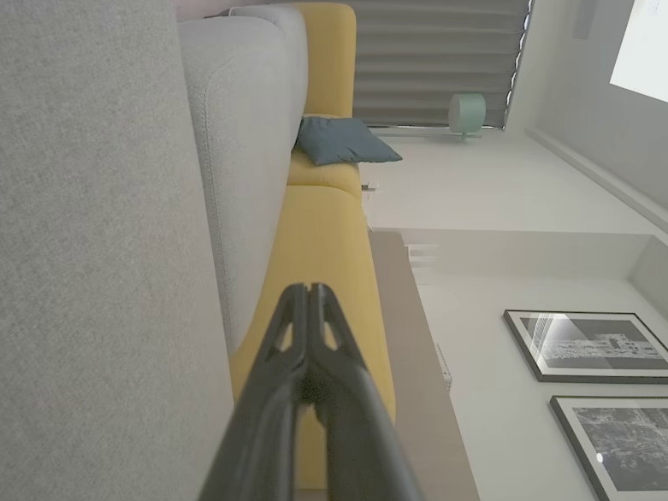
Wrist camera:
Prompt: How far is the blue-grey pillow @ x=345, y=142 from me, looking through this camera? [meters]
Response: 1.99 m

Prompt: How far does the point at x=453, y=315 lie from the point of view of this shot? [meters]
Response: 2.01 m

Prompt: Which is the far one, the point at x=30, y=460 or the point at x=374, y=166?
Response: the point at x=374, y=166

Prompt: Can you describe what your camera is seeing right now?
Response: I see a room turned on its side, with a grey and yellow sofa, a pillow, a window covering and two black-framed pictures on a white wall, with my gripper in front.

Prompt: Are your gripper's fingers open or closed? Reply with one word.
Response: Closed

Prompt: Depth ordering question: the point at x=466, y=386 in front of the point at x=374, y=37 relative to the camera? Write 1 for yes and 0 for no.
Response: 1

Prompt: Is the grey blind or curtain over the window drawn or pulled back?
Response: The grey window covering is drawn across the window.

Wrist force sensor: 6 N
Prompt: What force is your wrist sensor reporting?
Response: 6 N

